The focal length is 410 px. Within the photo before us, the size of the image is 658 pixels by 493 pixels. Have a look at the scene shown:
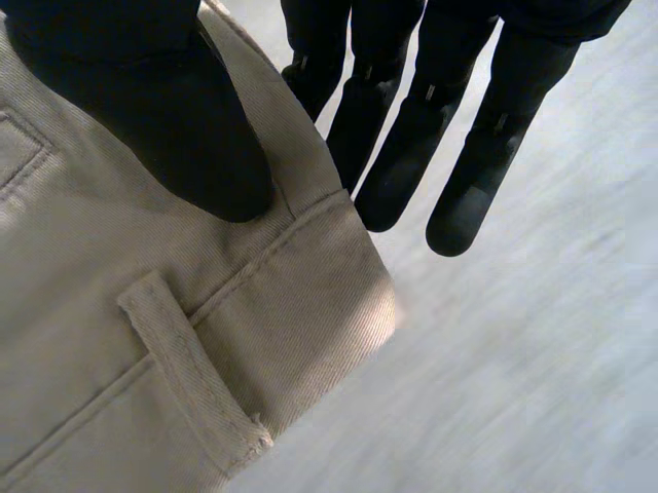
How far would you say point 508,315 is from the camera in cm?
55.4

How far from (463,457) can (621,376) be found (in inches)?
9.93

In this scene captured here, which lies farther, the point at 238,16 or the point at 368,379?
the point at 238,16

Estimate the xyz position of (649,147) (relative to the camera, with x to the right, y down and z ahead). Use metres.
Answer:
(0.534, -0.158, 0.662)

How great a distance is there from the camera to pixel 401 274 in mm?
554

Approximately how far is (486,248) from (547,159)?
19.1cm

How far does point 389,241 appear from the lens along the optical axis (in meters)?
0.566

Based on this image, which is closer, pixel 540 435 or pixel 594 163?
pixel 540 435

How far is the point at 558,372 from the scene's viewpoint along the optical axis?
1.766 ft

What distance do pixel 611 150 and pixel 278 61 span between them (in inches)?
21.85

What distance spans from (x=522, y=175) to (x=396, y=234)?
23.0 cm

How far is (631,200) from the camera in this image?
0.629 meters

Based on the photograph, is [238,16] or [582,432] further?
[238,16]

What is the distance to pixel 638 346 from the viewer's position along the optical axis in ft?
1.838

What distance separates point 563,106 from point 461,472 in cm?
58.6

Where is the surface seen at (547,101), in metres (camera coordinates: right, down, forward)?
(0.368, -0.236, 0.666)

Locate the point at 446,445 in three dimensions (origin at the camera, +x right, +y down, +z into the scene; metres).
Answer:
(0.150, 0.250, 0.497)

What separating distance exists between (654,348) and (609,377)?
85 mm

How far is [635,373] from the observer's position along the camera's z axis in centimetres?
54.9

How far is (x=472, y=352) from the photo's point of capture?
1.750ft

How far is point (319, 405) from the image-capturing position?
19.48 inches
